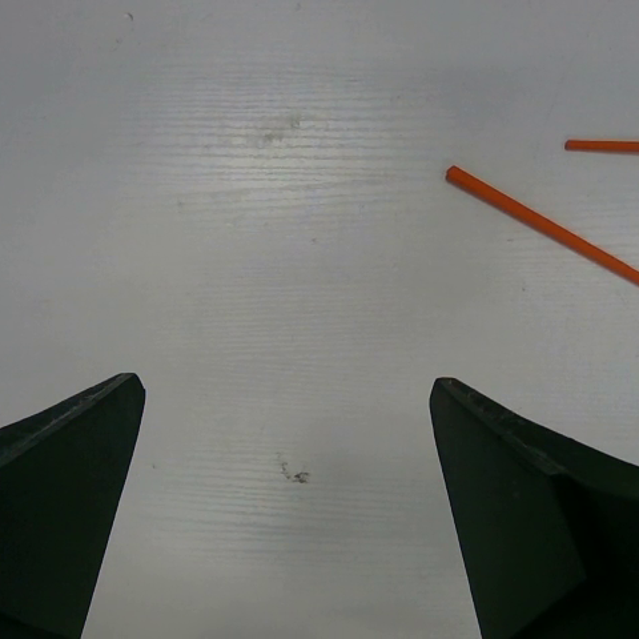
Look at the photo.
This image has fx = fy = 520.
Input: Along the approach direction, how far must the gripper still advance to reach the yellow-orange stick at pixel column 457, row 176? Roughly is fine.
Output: Still 15cm.
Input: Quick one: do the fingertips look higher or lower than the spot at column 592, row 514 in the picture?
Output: In the picture, the fingertips appear higher than the spot at column 592, row 514.
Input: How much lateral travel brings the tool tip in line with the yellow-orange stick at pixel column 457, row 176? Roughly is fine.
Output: Something like 8cm to the right.
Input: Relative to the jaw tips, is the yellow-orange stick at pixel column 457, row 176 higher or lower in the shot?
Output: The yellow-orange stick at pixel column 457, row 176 is higher in the shot.
